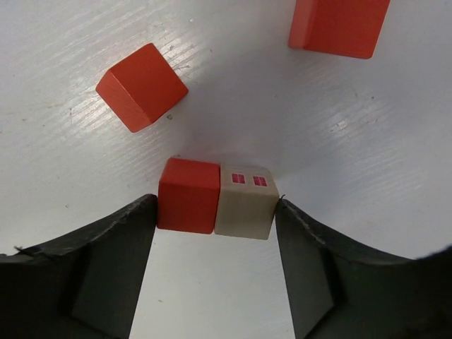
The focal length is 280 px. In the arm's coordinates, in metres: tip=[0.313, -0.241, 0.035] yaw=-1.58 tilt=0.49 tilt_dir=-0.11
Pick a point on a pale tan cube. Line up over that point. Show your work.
Pale tan cube: at (248, 191)
Spot straight below the gripper: (214, 203)
Gap right in the image ≈ 0.017 m
Gap up in the image ≈ 0.011 m
Image right, in the arm's axes = (cos(yaw), sin(yaw)) = (cos(-1.58), sin(-1.58)) = (-0.009, -1.000)
Image up, in the arm's axes = (-sin(yaw), cos(yaw)) = (1.000, -0.009)
Move = gap right × image right + gap up × image up = 0.017 × (-0.009, -1.000) + 0.011 × (1.000, -0.009) = (0.011, -0.017) m
New position = tip + move = (0.313, -0.241) + (0.011, -0.017) = (0.324, -0.258) m
Distance to move = √(0.011² + (-0.017)²) = 0.02025 m
Lined up already (within 0.02 m)? 0.02025 ≥ 0.02, so no
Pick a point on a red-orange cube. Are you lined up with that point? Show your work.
Red-orange cube: at (188, 185)
Spot straight below the gripper: (214, 203)
Gap right in the image ≈ -0.012 m
Gap up in the image ≈ 0.015 m
Image right, in the arm's axes = (cos(yaw), sin(yaw)) = (cos(-1.58), sin(-1.58)) = (-0.009, -1.000)
Image up, in the arm's axes = (-sin(yaw), cos(yaw)) = (1.000, -0.009)
Move = gap right × image right + gap up × image up = -0.012 × (-0.009, -1.000) + 0.015 × (1.000, -0.009) = (0.015, 0.012) m
New position = tip + move = (0.313, -0.241) + (0.015, 0.012) = (0.328, -0.229) m
Distance to move = √(0.015² + 0.012²) = 0.019 m
Lined up (within 0.02 m)? 0.019 < 0.02, so yes
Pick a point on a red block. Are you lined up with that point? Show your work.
Red block: at (341, 27)
Spot straight below the gripper: (214, 203)
Gap right in the image ≈ 0.050 m
Gap up in the image ≈ 0.083 m
Image right, in the arm's axes = (cos(yaw), sin(yaw)) = (cos(-1.58), sin(-1.58)) = (-0.009, -1.000)
Image up, in the arm's axes = (-sin(yaw), cos(yaw)) = (1.000, -0.009)
Move = gap right × image right + gap up × image up = 0.050 × (-0.009, -1.000) + 0.083 × (1.000, -0.009) = (0.083, -0.051) m
New position = tip + move = (0.313, -0.241) + (0.083, -0.051) = (0.396, -0.292) m
Distance to move = √(0.083² + (-0.051)²) = 0.097 m
Lined up (within 0.02 m)? 0.097 ≥ 0.02, so no
